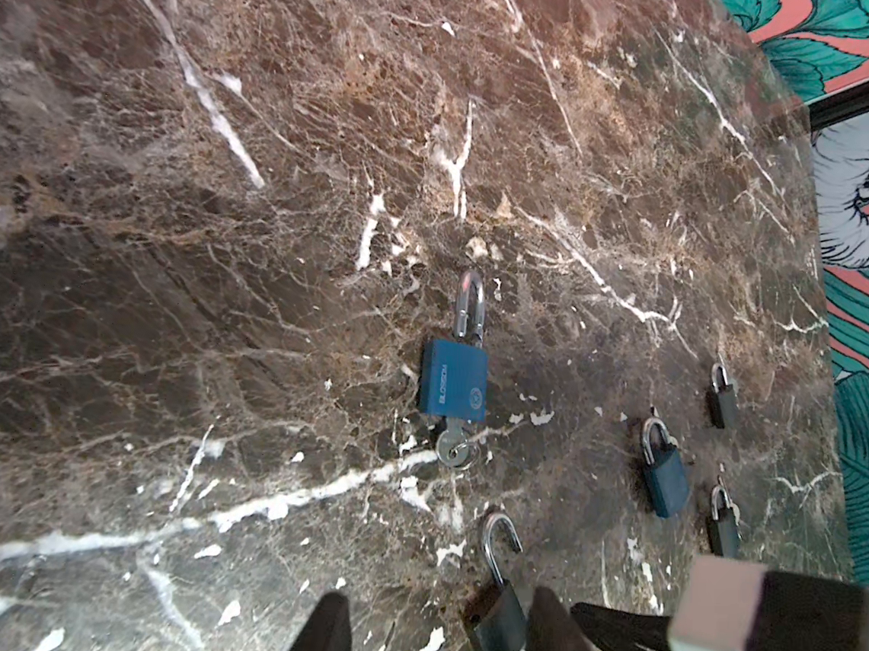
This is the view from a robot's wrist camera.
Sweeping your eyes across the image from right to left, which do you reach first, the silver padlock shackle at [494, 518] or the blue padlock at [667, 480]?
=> The blue padlock.
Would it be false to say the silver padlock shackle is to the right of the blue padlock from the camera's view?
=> Yes.
